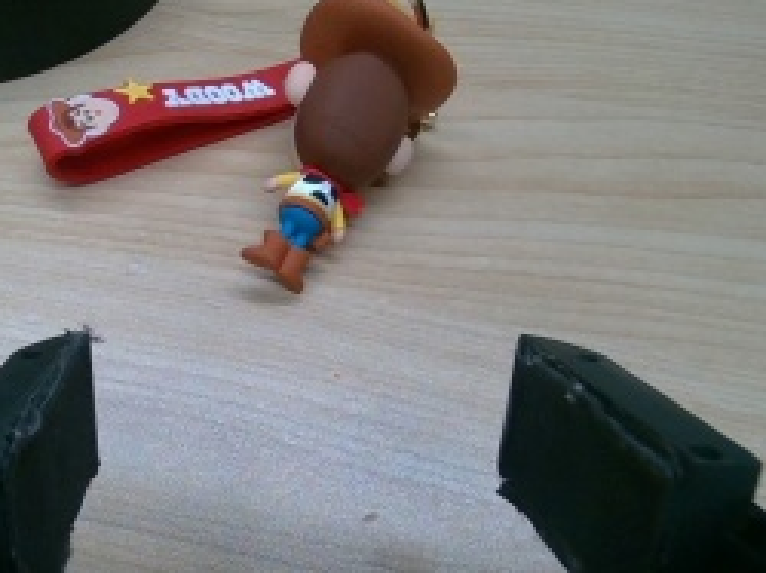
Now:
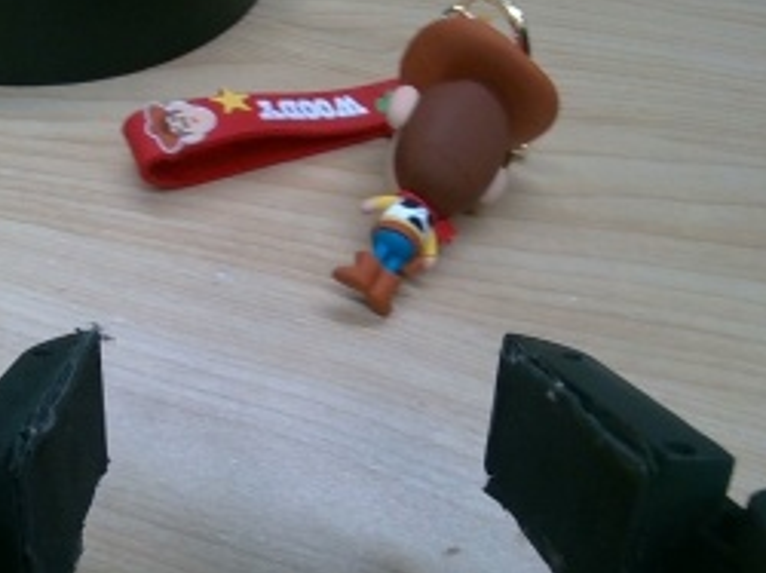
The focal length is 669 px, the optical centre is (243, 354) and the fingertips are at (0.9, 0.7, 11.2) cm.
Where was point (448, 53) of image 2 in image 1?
[342, 27]
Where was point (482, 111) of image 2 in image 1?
[379, 83]
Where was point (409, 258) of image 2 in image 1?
[316, 233]
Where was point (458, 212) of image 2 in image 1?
[364, 184]
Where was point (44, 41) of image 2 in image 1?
out of view
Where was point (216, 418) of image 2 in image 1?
[132, 406]
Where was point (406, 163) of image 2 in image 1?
[306, 139]
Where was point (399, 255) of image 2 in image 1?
[306, 231]
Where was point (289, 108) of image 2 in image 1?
[195, 95]
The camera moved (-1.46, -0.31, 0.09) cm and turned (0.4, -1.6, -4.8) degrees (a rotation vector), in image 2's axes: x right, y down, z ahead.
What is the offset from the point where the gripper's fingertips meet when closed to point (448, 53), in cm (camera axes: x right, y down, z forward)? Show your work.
Match in image 1: (342, 27)
Lens distortion: small
Without the rotation = (342, 27) rotated by (-0.4, 1.6, 4.8) degrees = (388, 41)
Shift in x = 388 − 448 = -60 px
Pixels from centre = 388 − 243 = 145 px
Depth = (focal length × move right − pixels from centre × move ahead) / shift = (669 × (-1.46) − 145 × 0.09) / (-60) = (-976.74 − 13.05) / (-60) = -989.79 / (-60) = 16.5 cm
Right of the camera = (x − centre x) × depth / focal length = (448 − 243) × 16.5 / 669 = 5.1 cm
Down from the camera = (y − centre y) × depth / focal length = (53 − 354) × 16.5 / 669 = -7.4 cm
Offset = (right, down, depth) − fingertips = (5.1, -7.4, 16.5) − (0.9, 0.7, 11.2) = (4.2, -8.1, 5.3) cm
If I closed now, would that point be between the fingertips? no
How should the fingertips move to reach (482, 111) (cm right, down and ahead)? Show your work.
Match in image 1: (379, 83)
Lens distortion: small
Without the rotation = (379, 83) rotated by (-0.4, 1.6, 4.8) degrees = (420, 100)
Shift in x = 420 − 482 = -62 px
Pixels from centre = 420 − 243 = 177 px
Depth = (focal length × move right − pixels from centre × move ahead) / shift = (669 × (-1.46) − 177 × 0.09) / (-62) = (-976.74 − 15.93) / (-62) = -992.67 / (-62) = 16.0 cm
Right of the camera = (x − centre x) × depth / focal length = (482 − 243) × 16.0 / 669 = 5.7 cm
Down from the camera = (y − centre y) × depth / focal length = (111 − 354) × 16.0 / 669 = -5.8 cm
Offset = (right, down, depth) − fingertips = (5.7, -5.8, 16.0) − (0.9, 0.7, 11.2) = (4.8, -6.5, 4.8) cm
If I closed now, would that point be between the fingertips? no
